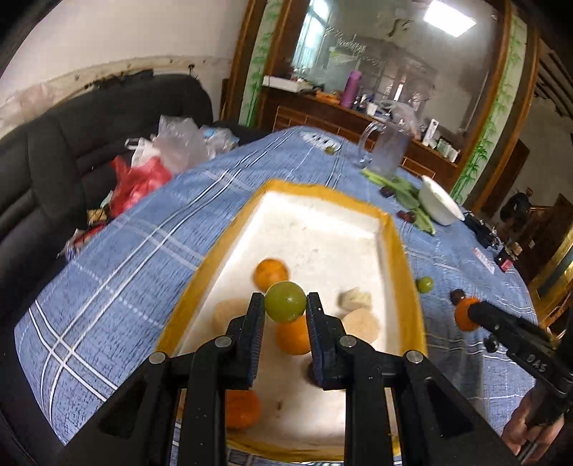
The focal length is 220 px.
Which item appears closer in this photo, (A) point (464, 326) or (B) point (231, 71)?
(A) point (464, 326)

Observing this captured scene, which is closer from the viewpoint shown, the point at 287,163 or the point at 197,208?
the point at 197,208

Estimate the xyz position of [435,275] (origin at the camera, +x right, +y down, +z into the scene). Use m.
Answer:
(0.240, 0.054, 0.290)

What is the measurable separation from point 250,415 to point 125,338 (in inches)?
4.46

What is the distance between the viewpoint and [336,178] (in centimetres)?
42.8

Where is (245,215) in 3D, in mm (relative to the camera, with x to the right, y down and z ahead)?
(-44, -29, 242)

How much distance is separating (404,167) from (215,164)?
1059 millimetres

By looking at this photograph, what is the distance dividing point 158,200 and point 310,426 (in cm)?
29.3

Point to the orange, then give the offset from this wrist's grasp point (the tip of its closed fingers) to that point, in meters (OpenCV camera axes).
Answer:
(462,318), offset (0.172, 0.040, 0.021)

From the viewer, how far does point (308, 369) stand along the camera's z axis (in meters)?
0.158

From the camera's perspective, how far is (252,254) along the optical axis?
9.28 inches

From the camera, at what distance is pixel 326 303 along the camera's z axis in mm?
213

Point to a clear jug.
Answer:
(388, 152)

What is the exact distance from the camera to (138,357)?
0.124 m

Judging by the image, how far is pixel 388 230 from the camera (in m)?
0.283

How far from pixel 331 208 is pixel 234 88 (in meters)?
1.360

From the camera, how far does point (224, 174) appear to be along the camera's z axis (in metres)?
0.325

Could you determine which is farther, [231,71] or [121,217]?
[231,71]

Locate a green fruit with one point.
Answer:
(285, 300)

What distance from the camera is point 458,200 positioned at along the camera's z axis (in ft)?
3.645
